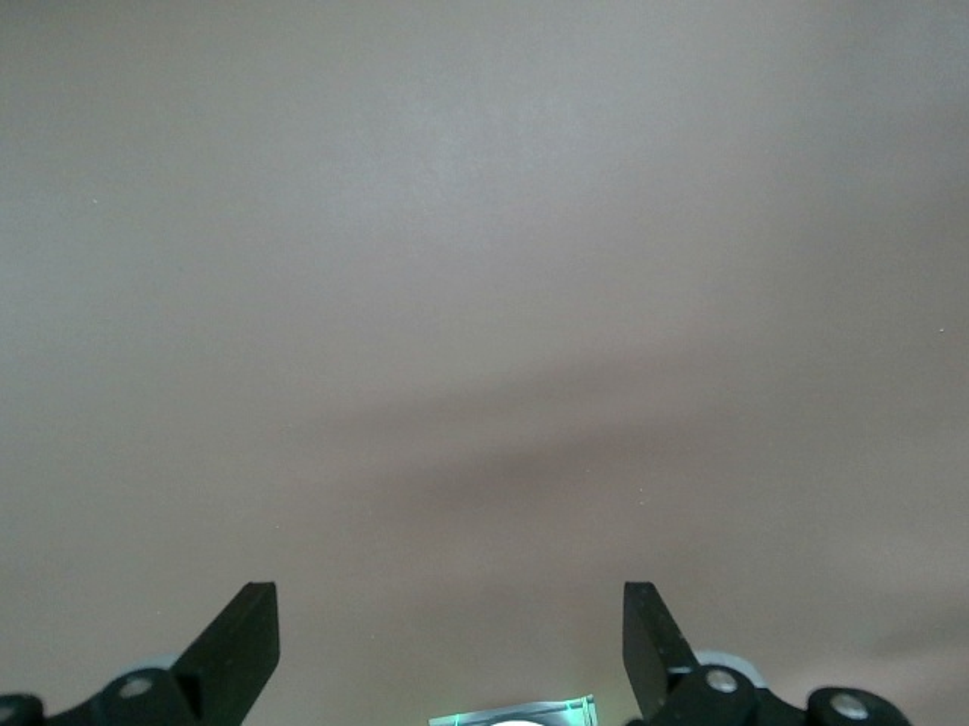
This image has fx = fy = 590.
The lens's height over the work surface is 585 mm.
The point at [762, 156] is 0 mm above the work surface.
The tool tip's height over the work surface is 437 mm.
